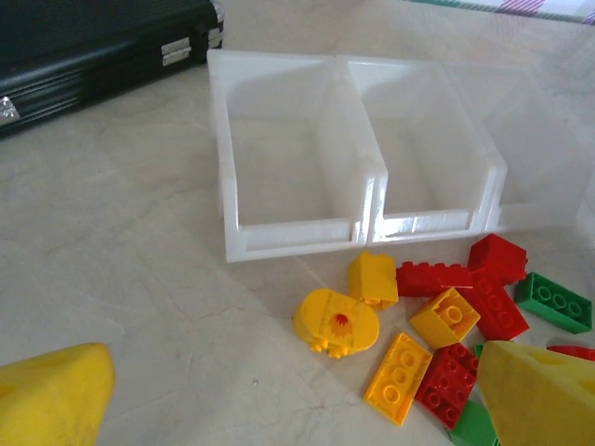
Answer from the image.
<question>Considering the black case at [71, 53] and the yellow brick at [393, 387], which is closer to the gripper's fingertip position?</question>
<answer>the yellow brick</answer>
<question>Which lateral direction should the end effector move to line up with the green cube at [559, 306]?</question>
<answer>right</answer>
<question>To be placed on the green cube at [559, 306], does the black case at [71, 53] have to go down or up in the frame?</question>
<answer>down</answer>
